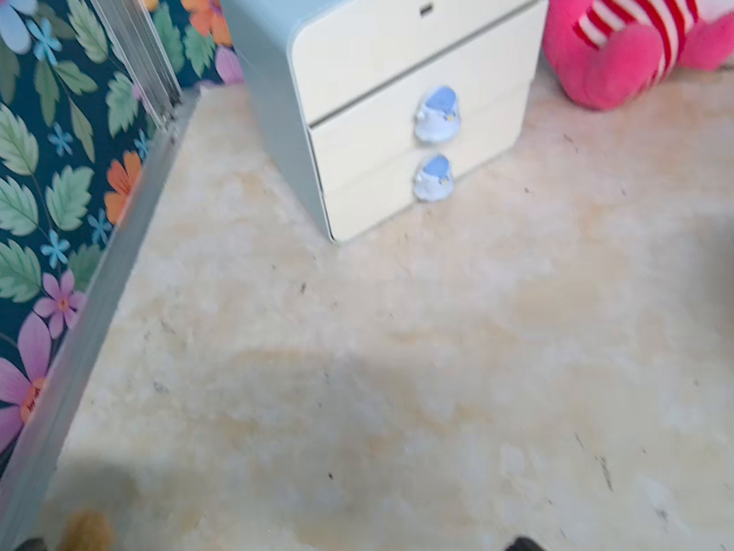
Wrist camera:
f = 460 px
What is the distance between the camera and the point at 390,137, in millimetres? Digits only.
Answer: 329
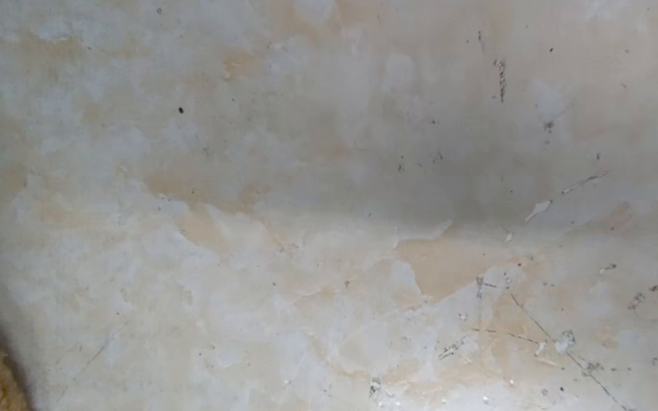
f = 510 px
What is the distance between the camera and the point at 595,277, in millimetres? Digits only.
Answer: 202
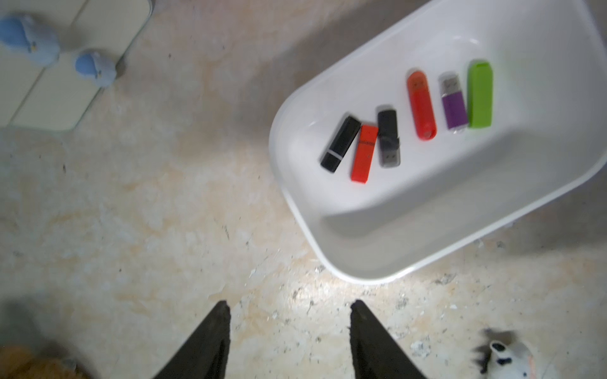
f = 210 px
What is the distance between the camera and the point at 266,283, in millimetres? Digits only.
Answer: 252
